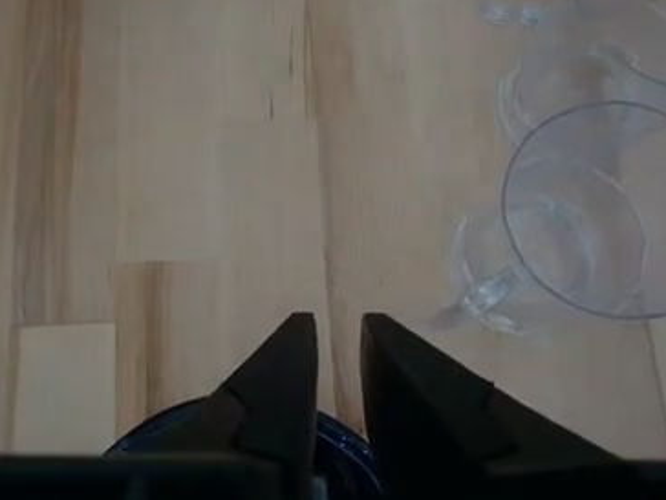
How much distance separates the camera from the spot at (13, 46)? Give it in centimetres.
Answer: 27.4 cm
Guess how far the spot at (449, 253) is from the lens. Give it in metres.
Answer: 0.267 m
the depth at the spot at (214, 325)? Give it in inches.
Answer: 9.9 in
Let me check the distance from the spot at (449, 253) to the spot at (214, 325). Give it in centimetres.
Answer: 10.7 cm
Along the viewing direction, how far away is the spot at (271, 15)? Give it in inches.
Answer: 11.3 in
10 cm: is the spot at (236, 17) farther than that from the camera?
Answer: yes
